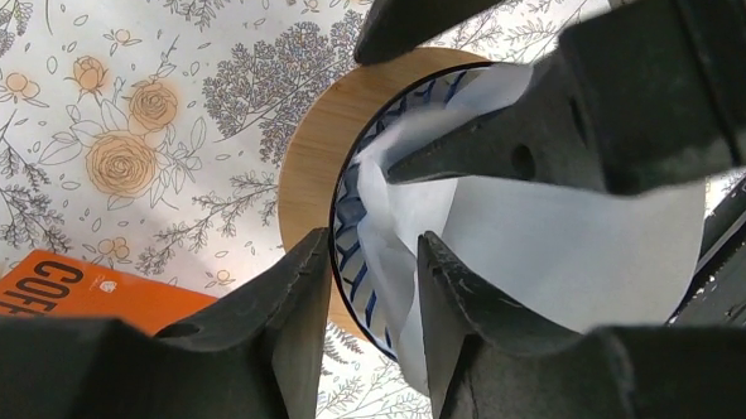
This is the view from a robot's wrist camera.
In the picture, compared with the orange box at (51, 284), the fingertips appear higher.
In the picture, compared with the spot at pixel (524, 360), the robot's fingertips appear higher.
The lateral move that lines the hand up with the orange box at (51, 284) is 17.9 cm to the left.
